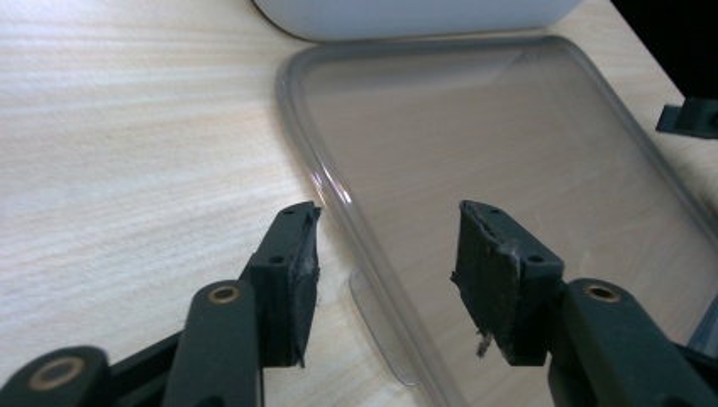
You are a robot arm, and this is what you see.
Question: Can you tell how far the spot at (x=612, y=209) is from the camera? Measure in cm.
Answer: 24.8cm from the camera.

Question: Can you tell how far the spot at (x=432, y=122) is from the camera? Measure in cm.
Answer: 19.5cm from the camera.

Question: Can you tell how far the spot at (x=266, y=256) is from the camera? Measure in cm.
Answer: 7.2cm from the camera.

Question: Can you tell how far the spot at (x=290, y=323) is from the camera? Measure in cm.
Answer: 7.1cm from the camera.

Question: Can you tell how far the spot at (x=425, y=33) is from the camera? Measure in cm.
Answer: 22.1cm from the camera.

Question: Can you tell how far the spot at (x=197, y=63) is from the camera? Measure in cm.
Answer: 14.3cm from the camera.

